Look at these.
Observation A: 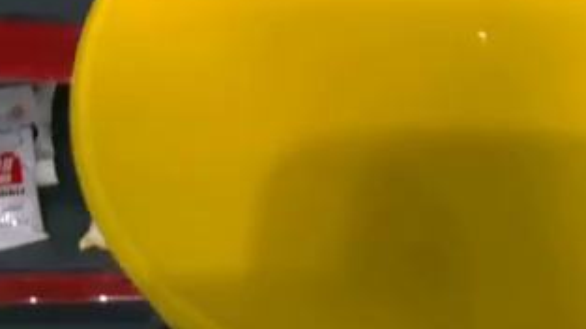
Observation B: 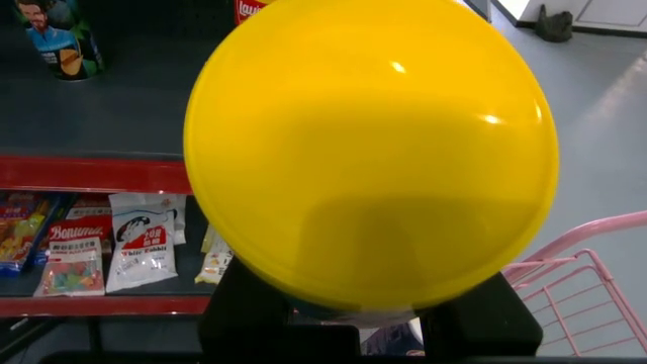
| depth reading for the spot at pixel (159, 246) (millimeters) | 704 |
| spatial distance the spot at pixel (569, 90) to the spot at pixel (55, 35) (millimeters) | 2904 |
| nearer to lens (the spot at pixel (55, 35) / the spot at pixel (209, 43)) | spot at pixel (55, 35) |
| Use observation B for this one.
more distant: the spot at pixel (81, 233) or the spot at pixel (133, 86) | spot at pixel (81, 233) |
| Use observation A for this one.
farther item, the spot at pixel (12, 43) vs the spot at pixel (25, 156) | spot at pixel (25, 156) |
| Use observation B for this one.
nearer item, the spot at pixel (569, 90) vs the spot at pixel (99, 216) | spot at pixel (99, 216) |
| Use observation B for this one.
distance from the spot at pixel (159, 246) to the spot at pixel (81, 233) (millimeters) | 162 |
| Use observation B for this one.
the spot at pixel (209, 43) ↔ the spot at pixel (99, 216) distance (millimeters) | 462 |
